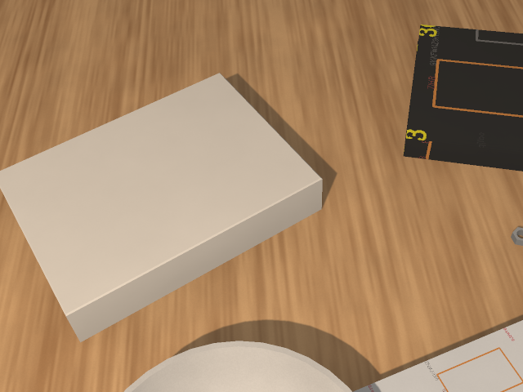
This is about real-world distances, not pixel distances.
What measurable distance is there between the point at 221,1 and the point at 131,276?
30.7cm

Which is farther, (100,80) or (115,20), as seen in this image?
(115,20)

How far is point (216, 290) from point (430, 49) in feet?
0.81

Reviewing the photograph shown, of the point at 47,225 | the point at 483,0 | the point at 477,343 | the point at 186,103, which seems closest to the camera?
the point at 477,343

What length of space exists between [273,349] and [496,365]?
0.12m

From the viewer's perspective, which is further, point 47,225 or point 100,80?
point 100,80

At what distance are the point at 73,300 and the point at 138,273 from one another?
36 mm

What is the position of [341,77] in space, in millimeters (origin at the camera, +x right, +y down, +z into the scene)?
(61, -91, 504)

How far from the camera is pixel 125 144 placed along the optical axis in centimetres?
42.6

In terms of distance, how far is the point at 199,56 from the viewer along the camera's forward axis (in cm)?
52.9

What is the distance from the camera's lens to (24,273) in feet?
1.32

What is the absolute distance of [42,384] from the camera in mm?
356

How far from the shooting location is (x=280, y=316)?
374mm

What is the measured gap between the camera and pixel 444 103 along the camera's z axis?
0.46 m

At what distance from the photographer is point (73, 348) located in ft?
1.21

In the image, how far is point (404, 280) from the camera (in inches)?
15.17

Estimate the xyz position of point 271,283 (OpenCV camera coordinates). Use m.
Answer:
(0.006, 0.052, 0.389)
